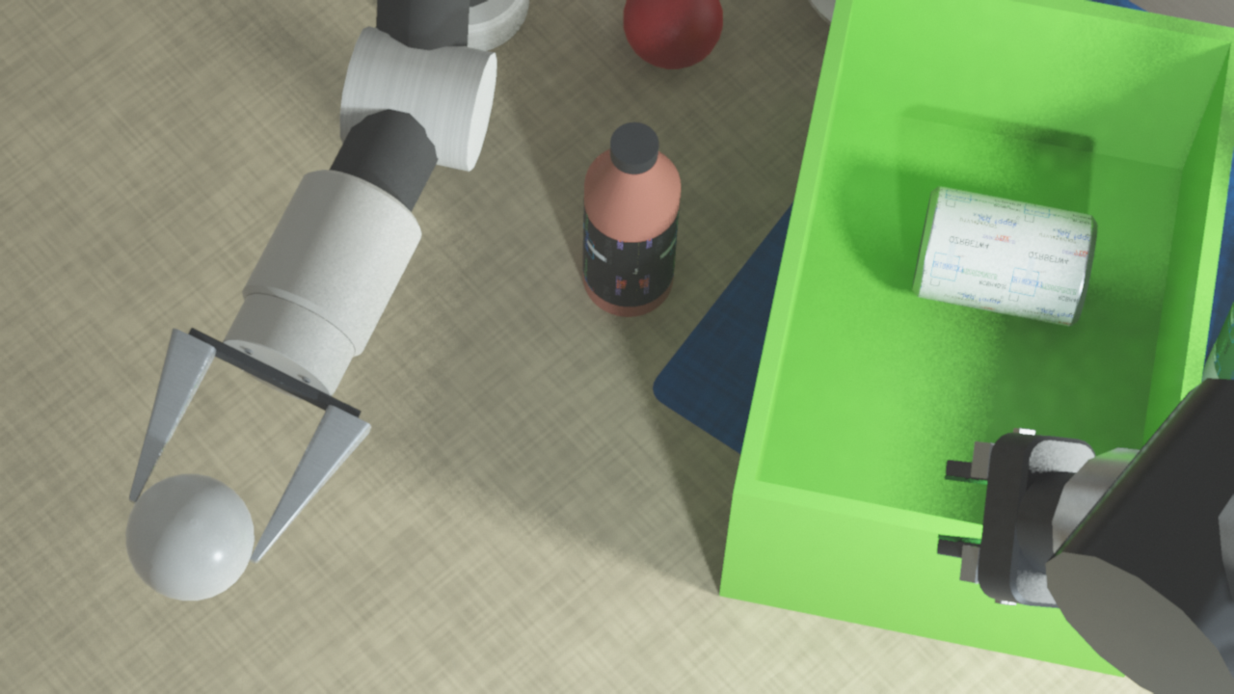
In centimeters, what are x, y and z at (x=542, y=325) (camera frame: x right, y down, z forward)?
(-4.9, -1.4, 203.2)

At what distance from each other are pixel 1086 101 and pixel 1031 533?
1.926ft

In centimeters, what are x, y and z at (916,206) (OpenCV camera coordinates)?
(20.2, -9.5, 207.2)

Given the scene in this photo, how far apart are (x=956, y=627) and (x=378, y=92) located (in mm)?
526

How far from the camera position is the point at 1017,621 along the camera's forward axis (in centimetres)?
188.6

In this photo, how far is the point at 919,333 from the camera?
203.1 cm

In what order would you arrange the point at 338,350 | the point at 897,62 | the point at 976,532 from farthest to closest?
the point at 897,62 → the point at 976,532 → the point at 338,350

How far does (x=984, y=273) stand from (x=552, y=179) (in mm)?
305

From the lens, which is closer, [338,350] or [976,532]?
[338,350]

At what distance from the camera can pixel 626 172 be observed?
74.40 inches

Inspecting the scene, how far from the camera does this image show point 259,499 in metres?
1.975

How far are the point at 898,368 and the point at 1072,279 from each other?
0.130 metres

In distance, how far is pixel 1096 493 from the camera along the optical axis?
145.5cm

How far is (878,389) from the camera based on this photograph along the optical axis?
201.3cm

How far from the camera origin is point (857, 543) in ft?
5.997

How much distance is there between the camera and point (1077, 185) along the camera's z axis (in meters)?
2.081

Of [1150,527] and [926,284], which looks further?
[926,284]
